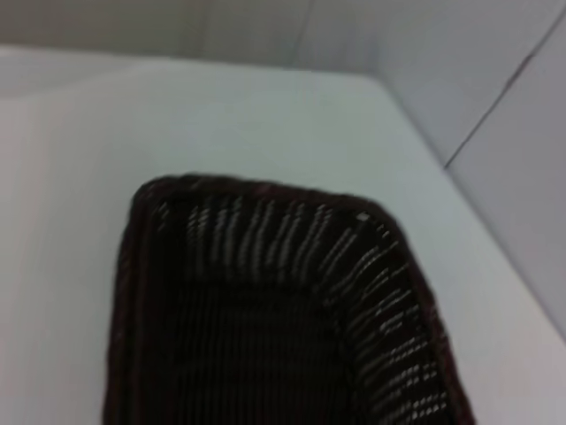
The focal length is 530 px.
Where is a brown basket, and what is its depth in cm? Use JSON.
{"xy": [274, 303], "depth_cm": 40.8}
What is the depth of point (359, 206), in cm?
37.0
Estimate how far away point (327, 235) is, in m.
0.393
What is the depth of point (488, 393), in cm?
44.6
